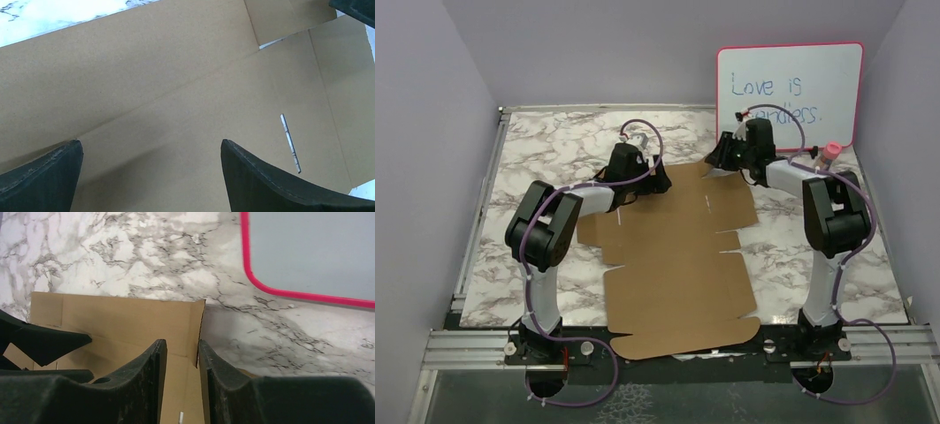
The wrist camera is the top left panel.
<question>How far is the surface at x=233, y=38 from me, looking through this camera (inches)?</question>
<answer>Around 8.5 in</answer>
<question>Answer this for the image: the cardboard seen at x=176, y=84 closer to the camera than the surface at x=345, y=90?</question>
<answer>Yes</answer>
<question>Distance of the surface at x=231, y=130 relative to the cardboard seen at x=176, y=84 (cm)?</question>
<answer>Around 6.0 cm</answer>
